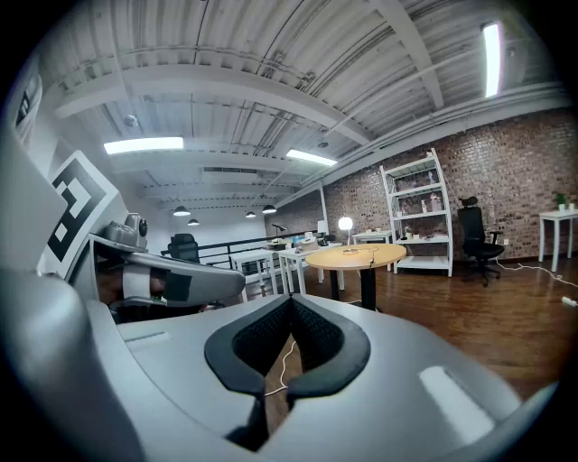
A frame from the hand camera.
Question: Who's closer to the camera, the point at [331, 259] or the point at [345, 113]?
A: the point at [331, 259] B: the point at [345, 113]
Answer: A

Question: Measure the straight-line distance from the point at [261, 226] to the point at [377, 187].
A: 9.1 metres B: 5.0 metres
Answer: B

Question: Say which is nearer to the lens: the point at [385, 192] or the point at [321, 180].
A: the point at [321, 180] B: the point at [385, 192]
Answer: B

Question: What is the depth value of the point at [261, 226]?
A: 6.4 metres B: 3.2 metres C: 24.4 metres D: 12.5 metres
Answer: A

